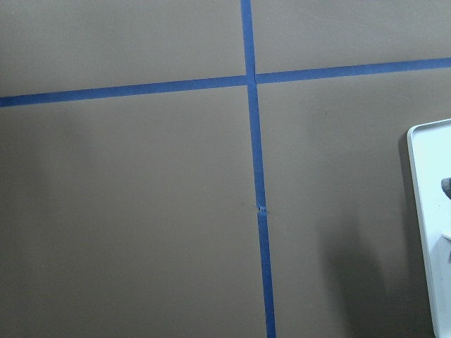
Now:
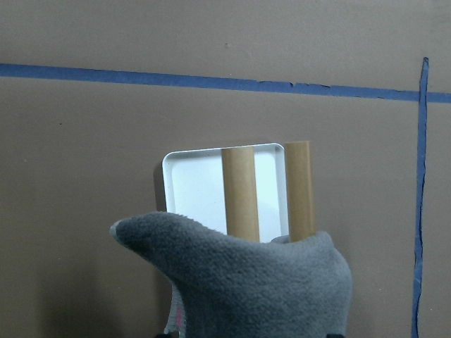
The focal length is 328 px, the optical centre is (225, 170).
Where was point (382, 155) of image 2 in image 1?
out of view
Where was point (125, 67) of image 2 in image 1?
[371, 60]
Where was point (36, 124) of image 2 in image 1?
[309, 115]
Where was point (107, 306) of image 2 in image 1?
[368, 250]
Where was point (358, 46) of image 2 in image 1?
out of view
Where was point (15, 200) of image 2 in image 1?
[297, 174]
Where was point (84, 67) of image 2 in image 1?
[340, 66]
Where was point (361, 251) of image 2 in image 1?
out of view
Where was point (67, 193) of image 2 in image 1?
[334, 166]
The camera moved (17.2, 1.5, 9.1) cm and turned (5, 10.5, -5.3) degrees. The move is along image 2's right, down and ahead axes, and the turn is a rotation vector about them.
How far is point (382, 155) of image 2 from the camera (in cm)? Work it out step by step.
Match in image 1: out of view, so can't triangulate
Depth ≈ 30.9 cm
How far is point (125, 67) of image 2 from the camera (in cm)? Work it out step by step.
Match in image 1: (371, 60)
Lens distortion: small
Without the rotation = (371, 60) rotated by (-5, -10.5, 5.3) degrees = (309, 107)
Shift in x = 309 - 125 = 184 px
Pixels from centre = 309 - 225 = 84 px
Depth = (focal length * move right - pixels from centre * move ahead) / shift = (328 * 17.2 - 84 * 9.1) / 184 = (5641.6 - 764.4) / 184 = 4877.2 / 184 = 26.5 cm
